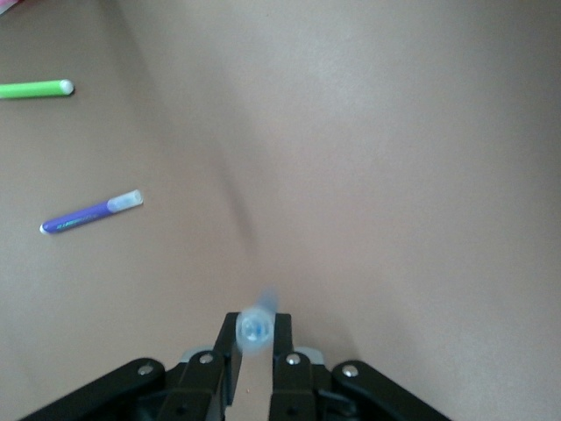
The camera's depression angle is 78°.
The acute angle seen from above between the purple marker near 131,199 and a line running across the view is 17°.
